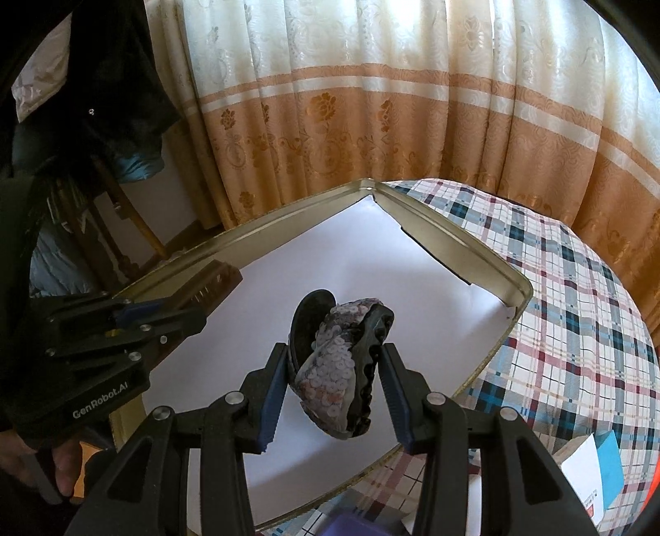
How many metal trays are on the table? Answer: There is one metal tray on the table.
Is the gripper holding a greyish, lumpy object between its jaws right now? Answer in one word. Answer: Yes
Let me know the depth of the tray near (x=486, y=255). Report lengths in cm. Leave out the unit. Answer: 17.2
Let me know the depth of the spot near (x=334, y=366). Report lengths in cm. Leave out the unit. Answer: 9.8
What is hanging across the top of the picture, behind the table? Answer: A cream and orange-brown curtain
